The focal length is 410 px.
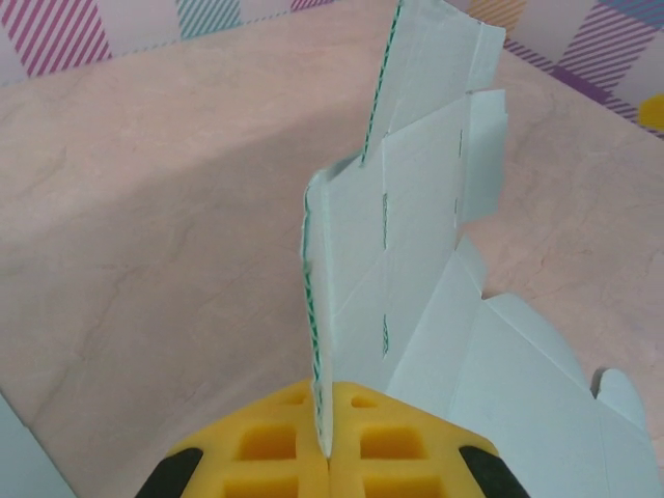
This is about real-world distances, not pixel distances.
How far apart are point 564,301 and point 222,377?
27.1 cm

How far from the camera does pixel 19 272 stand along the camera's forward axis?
0.280m

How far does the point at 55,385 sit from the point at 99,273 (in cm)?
8.0

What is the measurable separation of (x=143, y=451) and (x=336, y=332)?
0.598 feet

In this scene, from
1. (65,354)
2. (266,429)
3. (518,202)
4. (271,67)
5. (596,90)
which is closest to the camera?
(266,429)

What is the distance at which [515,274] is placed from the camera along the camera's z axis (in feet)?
1.109

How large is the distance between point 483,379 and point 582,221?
213 millimetres

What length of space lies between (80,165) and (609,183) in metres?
0.519

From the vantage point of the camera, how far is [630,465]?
0.252 m

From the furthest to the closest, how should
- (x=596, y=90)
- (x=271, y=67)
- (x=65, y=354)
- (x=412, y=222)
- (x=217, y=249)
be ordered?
(x=596, y=90), (x=271, y=67), (x=217, y=249), (x=65, y=354), (x=412, y=222)

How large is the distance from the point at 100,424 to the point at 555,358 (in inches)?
11.92

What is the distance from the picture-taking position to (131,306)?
0.276 metres

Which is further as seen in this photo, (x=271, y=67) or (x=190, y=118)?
(x=271, y=67)

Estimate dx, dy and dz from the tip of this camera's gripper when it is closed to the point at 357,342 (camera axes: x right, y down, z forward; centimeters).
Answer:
(0.9, -0.6, 3.5)

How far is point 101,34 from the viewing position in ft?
1.436

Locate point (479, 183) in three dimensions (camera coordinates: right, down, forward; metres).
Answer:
(0.113, -0.049, 0.297)

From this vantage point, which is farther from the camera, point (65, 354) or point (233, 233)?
point (233, 233)

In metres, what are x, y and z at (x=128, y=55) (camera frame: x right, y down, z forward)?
(-0.221, -0.218, 0.451)

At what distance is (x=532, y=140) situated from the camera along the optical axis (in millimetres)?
456

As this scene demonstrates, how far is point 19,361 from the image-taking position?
24.5 cm

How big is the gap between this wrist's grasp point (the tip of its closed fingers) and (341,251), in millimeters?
37

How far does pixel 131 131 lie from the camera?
0.379 meters

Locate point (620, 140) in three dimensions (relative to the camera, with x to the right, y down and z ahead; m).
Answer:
(0.353, -0.132, 0.483)

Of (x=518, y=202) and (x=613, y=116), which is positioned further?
(x=613, y=116)

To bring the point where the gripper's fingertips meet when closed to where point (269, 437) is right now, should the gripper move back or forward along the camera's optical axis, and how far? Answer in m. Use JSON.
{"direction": "back", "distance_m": 0.022}

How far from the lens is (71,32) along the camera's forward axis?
417mm

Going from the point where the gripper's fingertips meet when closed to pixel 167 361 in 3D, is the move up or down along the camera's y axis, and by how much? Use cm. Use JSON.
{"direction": "down", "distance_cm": 3.5}
